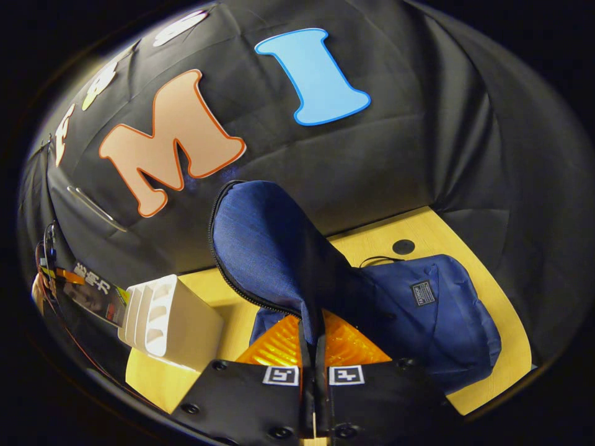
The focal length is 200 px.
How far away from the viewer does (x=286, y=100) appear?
12.68 inches

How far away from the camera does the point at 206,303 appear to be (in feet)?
1.384

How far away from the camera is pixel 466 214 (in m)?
0.444

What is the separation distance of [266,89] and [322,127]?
152 mm

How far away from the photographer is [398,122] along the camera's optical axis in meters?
0.334

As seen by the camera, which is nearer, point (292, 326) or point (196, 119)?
point (292, 326)

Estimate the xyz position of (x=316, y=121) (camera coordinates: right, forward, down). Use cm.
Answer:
(3.3, 34.7, -23.0)

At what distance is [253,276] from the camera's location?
11.2 cm

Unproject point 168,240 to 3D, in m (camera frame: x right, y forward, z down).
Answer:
(-0.392, 0.505, 0.056)

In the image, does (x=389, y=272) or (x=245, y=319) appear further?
(x=245, y=319)

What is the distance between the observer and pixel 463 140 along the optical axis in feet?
1.083

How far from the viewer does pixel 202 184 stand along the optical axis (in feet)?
1.408

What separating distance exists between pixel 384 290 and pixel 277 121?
408 mm

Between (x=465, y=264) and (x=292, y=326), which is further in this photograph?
(x=465, y=264)

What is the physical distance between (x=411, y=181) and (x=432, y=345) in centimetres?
41.2

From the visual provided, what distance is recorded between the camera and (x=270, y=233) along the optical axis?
12.2cm

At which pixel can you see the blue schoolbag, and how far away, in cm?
(426, 316), 22.0 cm

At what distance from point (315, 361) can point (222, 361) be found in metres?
0.046

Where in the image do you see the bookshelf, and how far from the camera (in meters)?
(169, 319), 0.283 meters
